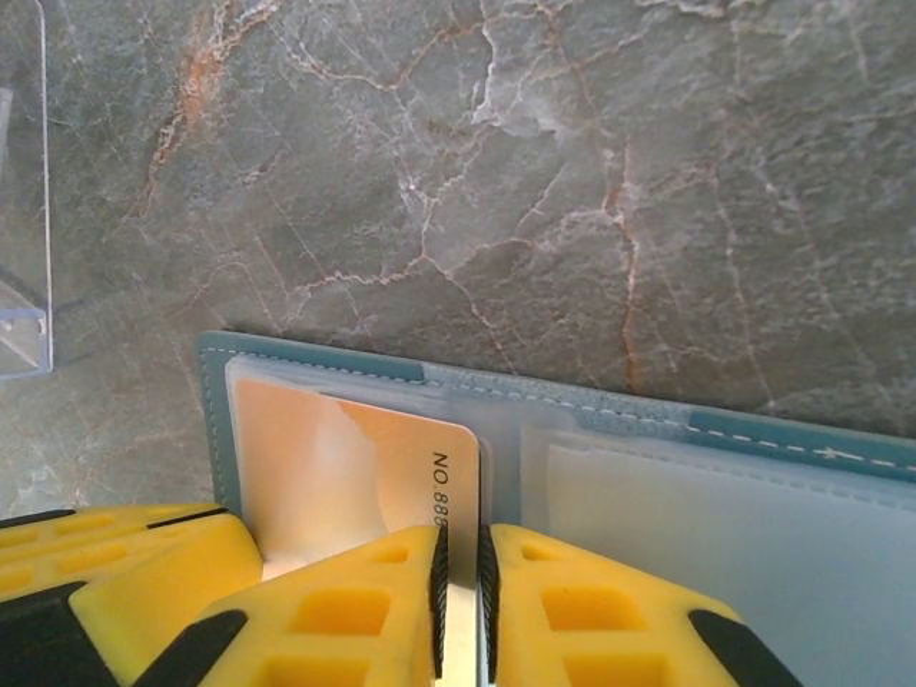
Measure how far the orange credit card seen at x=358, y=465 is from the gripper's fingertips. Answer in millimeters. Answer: 25 millimeters.
